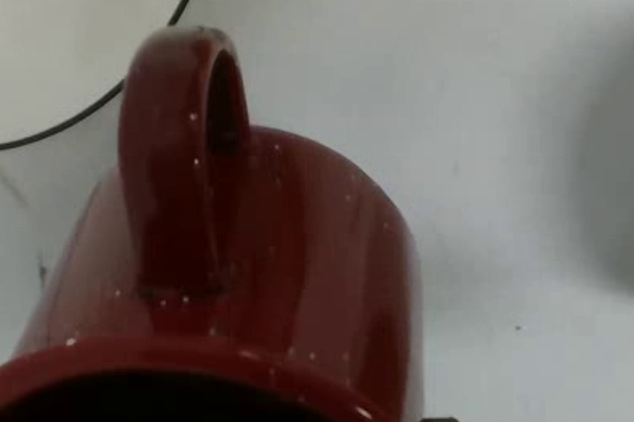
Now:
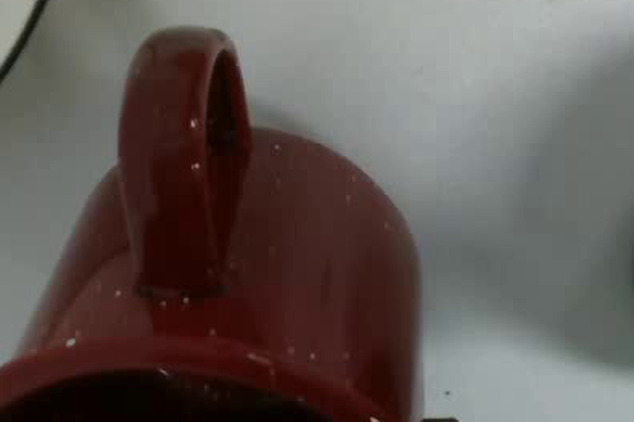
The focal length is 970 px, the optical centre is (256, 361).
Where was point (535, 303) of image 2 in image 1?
[585, 251]
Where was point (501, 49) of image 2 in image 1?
[548, 33]
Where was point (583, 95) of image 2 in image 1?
[618, 69]
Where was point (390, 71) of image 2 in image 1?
[455, 56]
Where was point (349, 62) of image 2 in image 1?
[422, 49]
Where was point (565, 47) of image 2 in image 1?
[601, 29]
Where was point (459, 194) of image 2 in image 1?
[516, 156]
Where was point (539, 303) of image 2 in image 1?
[589, 251]
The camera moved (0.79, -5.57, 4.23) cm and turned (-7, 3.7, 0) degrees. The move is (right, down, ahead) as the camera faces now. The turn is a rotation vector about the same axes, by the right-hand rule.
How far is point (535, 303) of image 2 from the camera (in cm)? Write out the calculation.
Match in image 1: (585, 251)
Lens distortion: small
With the camera's turn undone = (585, 251) rotated by (7, -3.7, 0) degrees = (523, 132)
Disparity in y = 132 - 303 = -171 px
Pixels from centre = 132 - 361 = -229 px
Depth = (focal length * move down - pixels from centre * move ahead) / disparity = (970 * (-5.57) - (-229) * 4.23) / (-171) = (-5402.9 - (-968.67)) / (-171) = -4434.23 / (-171) = 25.9 cm
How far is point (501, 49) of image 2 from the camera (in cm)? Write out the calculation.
Match in image 1: (548, 33)
Lens distortion: small
With the camera's turn undone = (548, 33) rotated by (7, -3.7, 0) degrees = (494, -98)
Disparity in y = -98 - 49 = -147 px
Pixels from centre = -98 - 361 = -459 px
Depth = (focal length * move down - pixels from centre * move ahead) / disparity = (970 * (-5.57) - (-459) * 4.23) / (-147) = (-5402.9 - (-1941.57)) / (-147) = -3461.33 / (-147) = 23.5 cm
